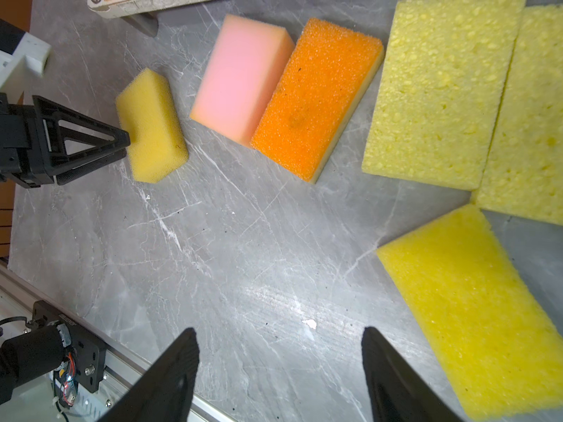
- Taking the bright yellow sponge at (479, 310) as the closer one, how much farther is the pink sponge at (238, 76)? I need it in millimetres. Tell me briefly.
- by 61mm
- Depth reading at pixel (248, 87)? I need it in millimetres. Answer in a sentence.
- I'd estimate 211mm.
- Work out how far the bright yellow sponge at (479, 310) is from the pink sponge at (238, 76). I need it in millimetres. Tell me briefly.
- Around 250mm, point to point.
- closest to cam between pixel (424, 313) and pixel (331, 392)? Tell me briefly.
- pixel (424, 313)
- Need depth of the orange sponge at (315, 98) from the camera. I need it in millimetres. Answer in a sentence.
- The depth is 196mm.
